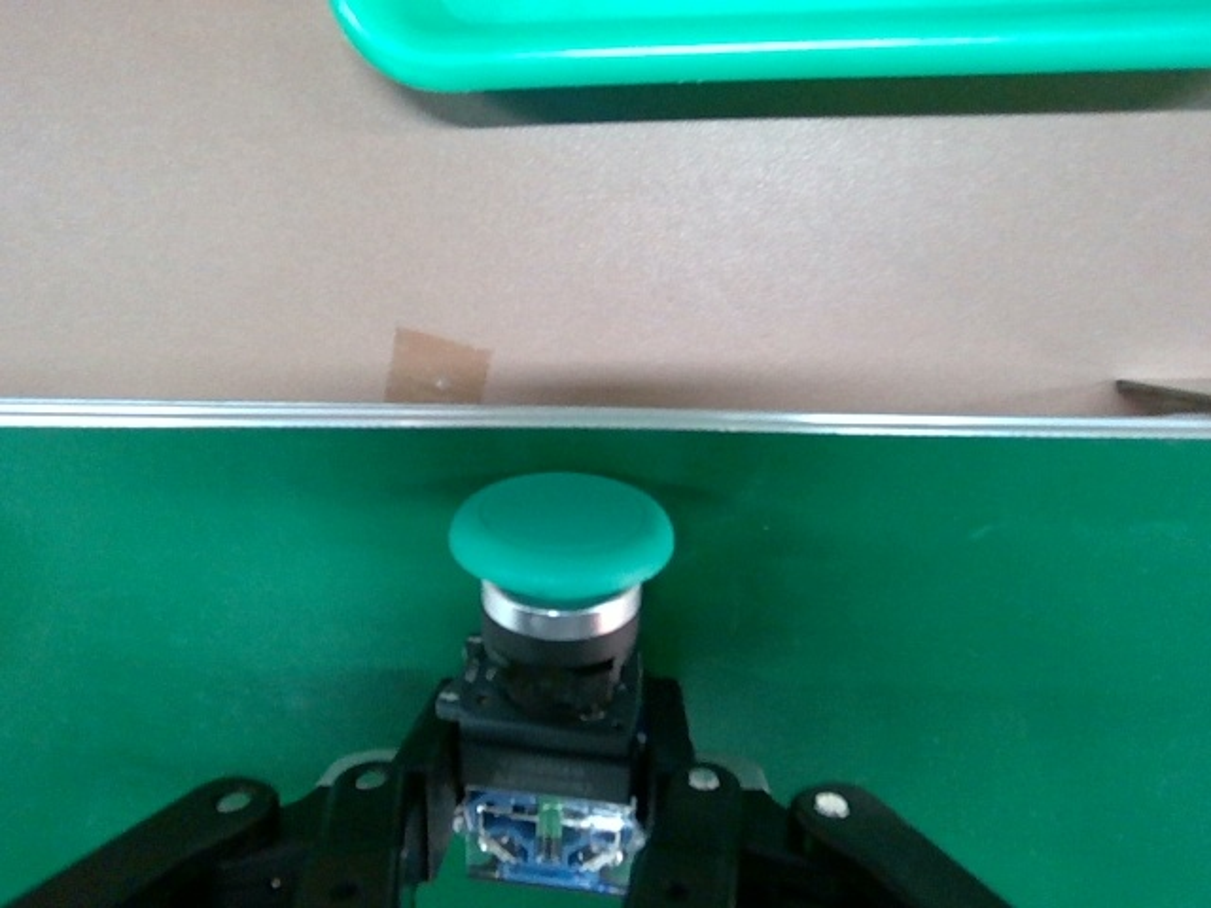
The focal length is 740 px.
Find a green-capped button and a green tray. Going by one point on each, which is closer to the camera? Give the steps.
Green-capped button: pixel (564, 540), depth ≈ 12.5 cm
Green tray: pixel (443, 46), depth ≈ 17.5 cm
Compare the depths: 12.5 < 17.5
Answer: green-capped button
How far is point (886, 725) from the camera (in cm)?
15.0
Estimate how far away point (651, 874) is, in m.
0.088
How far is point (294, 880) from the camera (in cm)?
10.2
